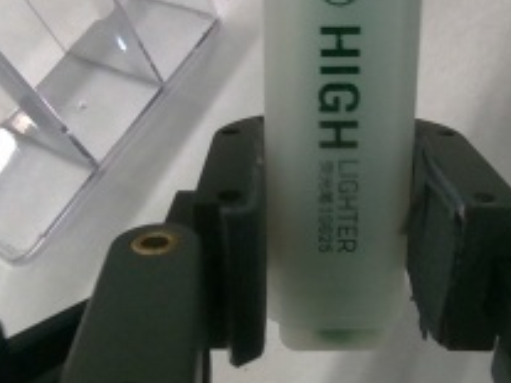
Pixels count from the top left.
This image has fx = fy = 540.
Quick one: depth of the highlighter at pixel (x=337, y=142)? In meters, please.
0.087 meters.
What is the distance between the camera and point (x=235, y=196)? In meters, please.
0.080 meters.
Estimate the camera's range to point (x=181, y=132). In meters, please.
0.198 meters.
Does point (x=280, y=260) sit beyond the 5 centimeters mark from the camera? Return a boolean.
True
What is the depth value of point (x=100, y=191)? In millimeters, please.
193 millimeters.
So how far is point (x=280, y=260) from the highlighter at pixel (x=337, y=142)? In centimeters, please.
2.3 centimeters.
